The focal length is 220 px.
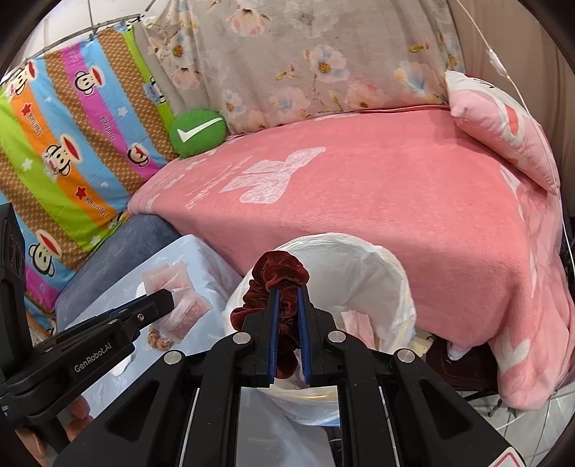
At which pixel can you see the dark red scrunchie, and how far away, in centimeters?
(280, 273), 13.4 centimeters

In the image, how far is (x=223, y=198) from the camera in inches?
20.44

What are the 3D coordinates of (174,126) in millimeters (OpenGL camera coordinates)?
(-685, 685, -1074)

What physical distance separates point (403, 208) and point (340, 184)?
0.478 ft

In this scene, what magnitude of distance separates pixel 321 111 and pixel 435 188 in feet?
2.426

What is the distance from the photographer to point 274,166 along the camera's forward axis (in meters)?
0.580

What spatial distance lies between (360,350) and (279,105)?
108.6cm

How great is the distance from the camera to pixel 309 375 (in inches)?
2.53

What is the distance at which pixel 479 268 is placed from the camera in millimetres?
215

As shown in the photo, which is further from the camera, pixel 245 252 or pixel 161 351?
pixel 245 252

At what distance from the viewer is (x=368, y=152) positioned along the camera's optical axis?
0.474m

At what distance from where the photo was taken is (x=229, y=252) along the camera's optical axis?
1.863 feet

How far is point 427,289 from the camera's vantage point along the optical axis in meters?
0.290

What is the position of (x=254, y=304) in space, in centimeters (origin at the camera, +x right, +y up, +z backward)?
(-2.2, -4.0, -13.6)

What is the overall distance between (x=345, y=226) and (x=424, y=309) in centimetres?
20.0

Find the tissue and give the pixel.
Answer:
[183,309]

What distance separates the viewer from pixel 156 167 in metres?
1.066

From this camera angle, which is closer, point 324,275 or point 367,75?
point 324,275
